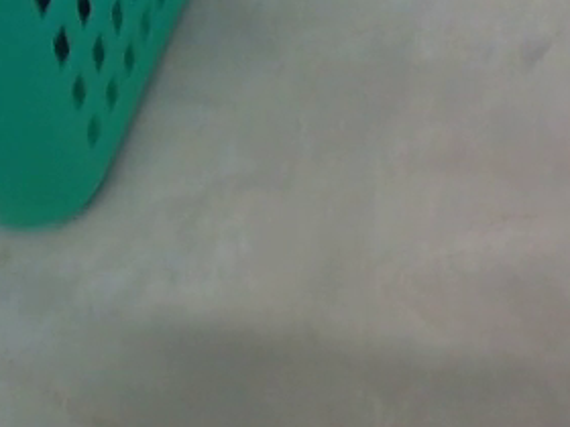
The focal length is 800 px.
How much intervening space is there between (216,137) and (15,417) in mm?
77

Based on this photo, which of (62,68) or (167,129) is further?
(167,129)

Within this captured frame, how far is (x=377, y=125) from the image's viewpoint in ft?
0.618

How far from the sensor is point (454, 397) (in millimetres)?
149

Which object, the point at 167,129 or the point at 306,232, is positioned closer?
the point at 306,232

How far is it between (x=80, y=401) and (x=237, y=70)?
91mm

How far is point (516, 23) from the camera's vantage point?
197 millimetres

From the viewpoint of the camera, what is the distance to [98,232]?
188 millimetres

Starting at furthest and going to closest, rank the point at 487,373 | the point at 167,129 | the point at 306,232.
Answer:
the point at 167,129, the point at 306,232, the point at 487,373

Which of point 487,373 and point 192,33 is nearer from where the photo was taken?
point 487,373

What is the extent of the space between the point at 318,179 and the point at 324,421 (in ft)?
0.187

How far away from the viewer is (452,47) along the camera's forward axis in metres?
0.197

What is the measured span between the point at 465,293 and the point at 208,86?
87 millimetres

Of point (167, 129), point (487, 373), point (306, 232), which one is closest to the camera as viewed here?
point (487, 373)

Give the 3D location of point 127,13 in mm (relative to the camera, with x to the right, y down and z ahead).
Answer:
(-34, -44, 181)

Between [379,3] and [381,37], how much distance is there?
0.042 feet

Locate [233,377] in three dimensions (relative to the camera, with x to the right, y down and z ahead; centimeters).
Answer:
(-1.0, 3.3, 16.1)

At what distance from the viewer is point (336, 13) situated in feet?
0.694

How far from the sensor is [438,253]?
166 millimetres

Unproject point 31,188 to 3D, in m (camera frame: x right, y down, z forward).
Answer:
(-0.051, -0.005, 0.168)

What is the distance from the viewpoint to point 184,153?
196 millimetres

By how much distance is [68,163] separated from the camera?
0.170 meters

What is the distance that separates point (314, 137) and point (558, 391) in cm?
8.2
